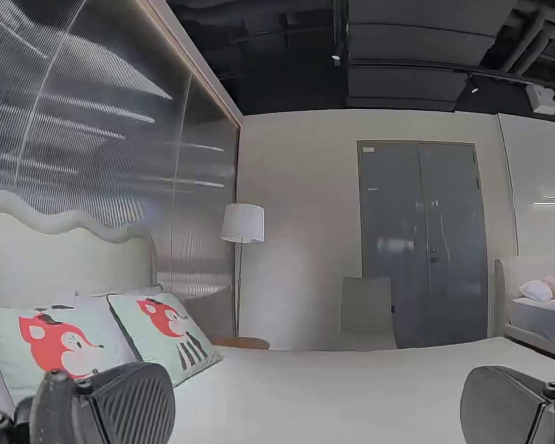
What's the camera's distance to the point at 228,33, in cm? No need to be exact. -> 304 centimeters
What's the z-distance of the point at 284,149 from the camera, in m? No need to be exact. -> 3.18 meters
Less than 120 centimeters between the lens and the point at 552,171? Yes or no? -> no
